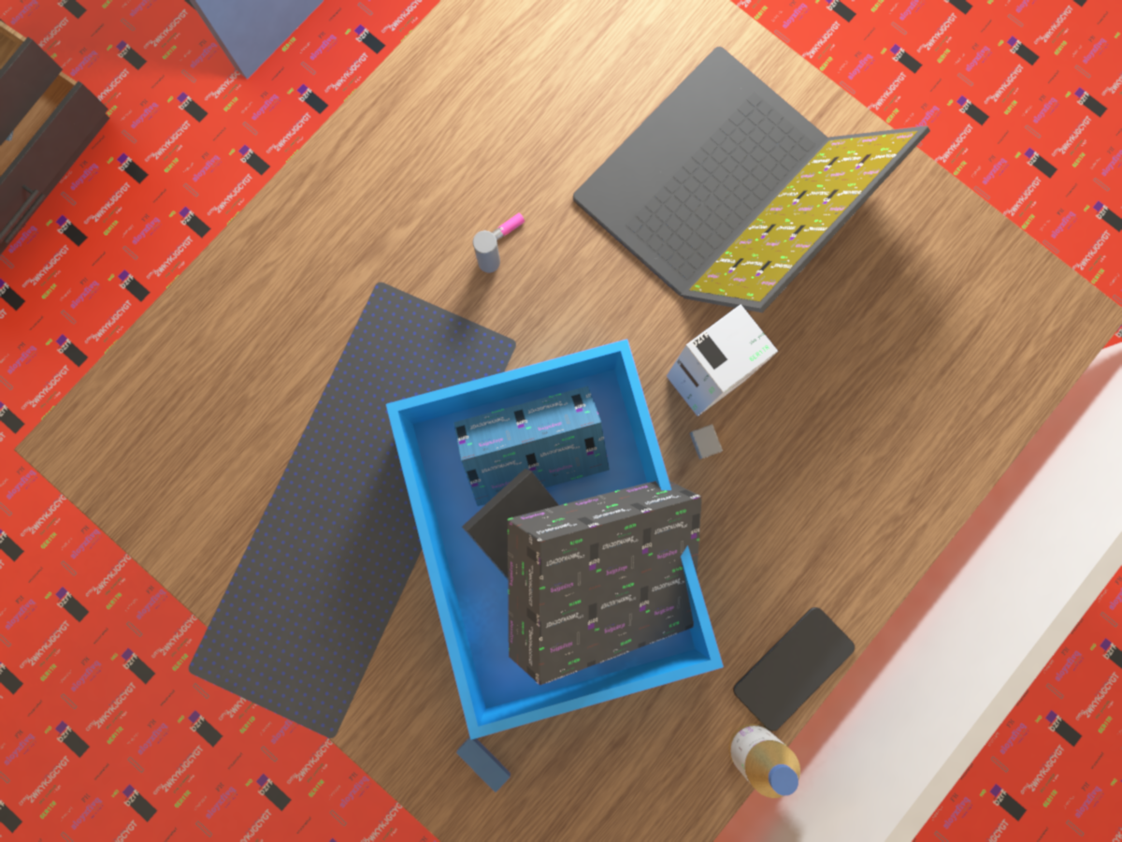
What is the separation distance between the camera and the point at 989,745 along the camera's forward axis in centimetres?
195.1

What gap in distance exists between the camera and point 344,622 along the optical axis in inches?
46.04

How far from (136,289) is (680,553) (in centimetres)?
157.0

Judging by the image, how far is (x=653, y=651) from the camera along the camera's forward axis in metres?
1.16

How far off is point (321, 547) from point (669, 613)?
17.97 inches

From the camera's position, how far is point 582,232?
1.24 m

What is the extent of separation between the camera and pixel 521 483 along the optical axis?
3.535 feet

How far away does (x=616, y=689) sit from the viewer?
3.424 ft

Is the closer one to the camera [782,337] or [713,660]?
[713,660]

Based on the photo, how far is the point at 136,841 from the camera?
191.3 centimetres

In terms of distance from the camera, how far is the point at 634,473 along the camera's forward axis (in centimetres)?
119.5

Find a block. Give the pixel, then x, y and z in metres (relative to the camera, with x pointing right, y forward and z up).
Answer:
(483, 763), at (-0.095, 1.126, -0.424)

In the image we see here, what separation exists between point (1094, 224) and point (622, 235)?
1.47 meters

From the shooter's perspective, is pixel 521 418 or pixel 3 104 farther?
pixel 3 104

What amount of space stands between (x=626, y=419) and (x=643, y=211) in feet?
0.93

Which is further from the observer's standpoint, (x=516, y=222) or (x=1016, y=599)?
(x=516, y=222)

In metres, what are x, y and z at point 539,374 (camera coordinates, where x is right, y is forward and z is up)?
(-0.026, 1.108, 0.056)

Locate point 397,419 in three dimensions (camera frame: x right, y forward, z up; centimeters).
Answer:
(-19.4, 108.5, 0.2)

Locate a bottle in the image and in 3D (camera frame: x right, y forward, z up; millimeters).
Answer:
[765,761], at (229, 1021, -381)
